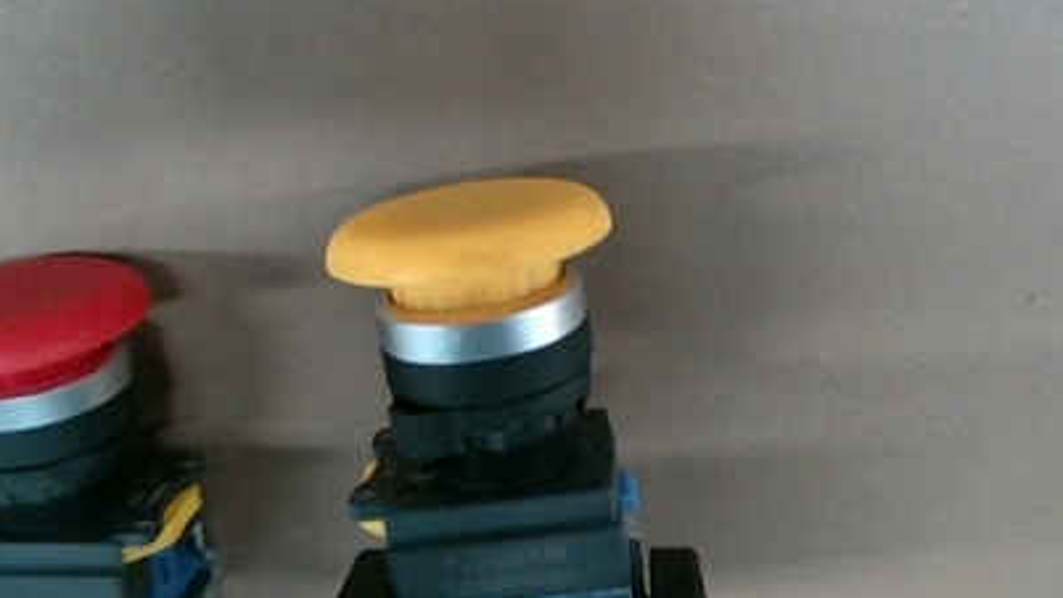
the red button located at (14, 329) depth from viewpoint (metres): 0.156
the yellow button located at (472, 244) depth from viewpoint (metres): 0.143
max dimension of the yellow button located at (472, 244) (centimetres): 4.1
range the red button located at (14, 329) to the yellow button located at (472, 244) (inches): 2.9
